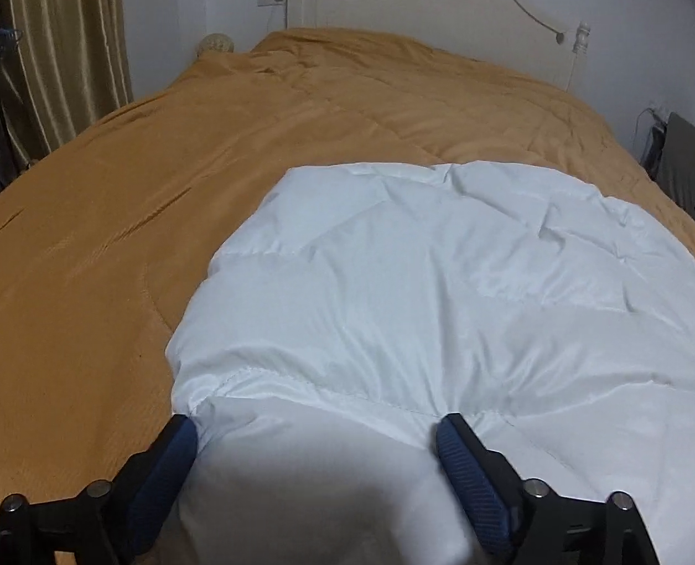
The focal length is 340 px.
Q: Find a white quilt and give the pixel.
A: (433, 297)
